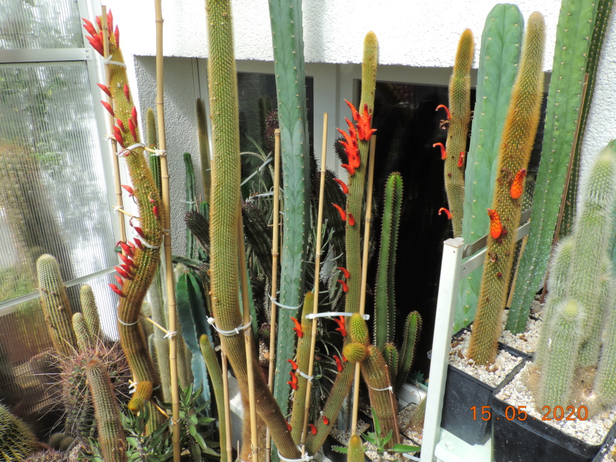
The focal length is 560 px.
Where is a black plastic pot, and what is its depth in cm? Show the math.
Position in the image: (470, 399)
Edges: (458, 437), (499, 344)
Span in the image = √((499 - 458)² + (437 - 344)²) = 102 px
Real span ≈ 17.0 cm
Depth = focal length × real span / span in the image = 560 × 17.0 / 102 = 93.3 cm
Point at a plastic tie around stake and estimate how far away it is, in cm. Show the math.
Position in the image: (231, 331)
Edges: (207, 323), (249, 326)
Span in the image = √((249 - 207)² + (326 - 323)²) = 42 px
Real span ≈ 7.1 cm
Depth = focal length × real span / span in the image = 560 × 7.1 / 42 = 94.7 cm
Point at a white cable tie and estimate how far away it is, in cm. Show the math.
Position in the image: (333, 314)
Edges: (306, 314), (369, 314)
Span in the image = 369 - 306 = 63 px
Real span ≈ 12.1 cm
Depth = focal length × real span / span in the image = 560 × 12.1 / 63 = 107.6 cm
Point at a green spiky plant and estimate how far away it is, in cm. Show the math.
Position in the image: (508, 192)
Edges: (481, 362), (540, 15)
Span in the image = √((540 - 481)² + (362 - 15)²) = 352 px
Real span ≈ 53.0 cm
Depth = focal length × real span / span in the image = 560 × 53.0 / 352 = 84.3 cm
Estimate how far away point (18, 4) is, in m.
1.432
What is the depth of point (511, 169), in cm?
83.8
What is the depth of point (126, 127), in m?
0.969
